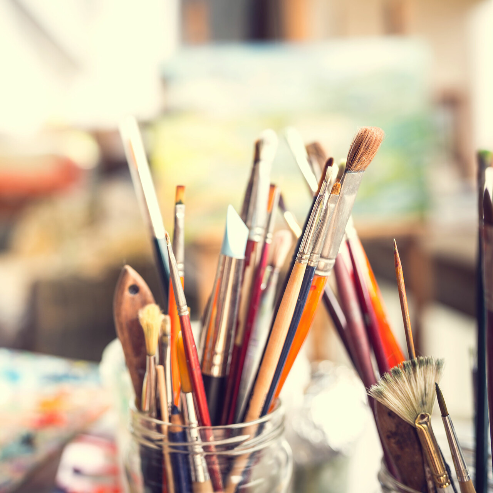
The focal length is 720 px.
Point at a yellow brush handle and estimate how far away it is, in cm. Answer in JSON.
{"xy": [276, 343], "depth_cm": 34.9}
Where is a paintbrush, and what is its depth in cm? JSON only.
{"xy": [250, 257], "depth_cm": 38.0}
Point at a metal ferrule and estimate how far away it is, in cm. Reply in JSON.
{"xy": [223, 319], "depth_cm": 36.8}
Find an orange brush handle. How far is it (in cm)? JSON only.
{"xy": [302, 328], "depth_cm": 35.4}
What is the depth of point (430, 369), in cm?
32.9
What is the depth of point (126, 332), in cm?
37.7
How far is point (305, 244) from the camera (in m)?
0.336
